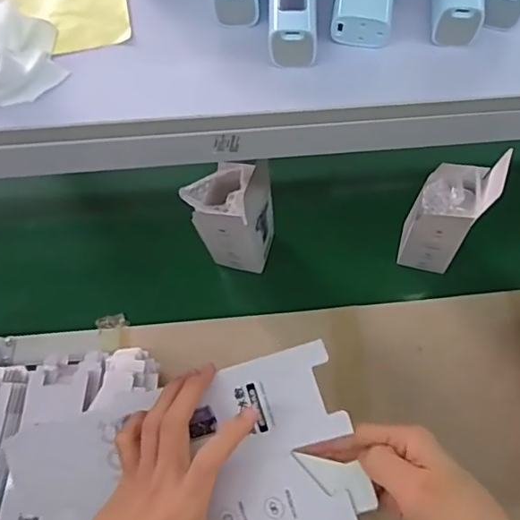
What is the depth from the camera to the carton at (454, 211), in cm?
71.1
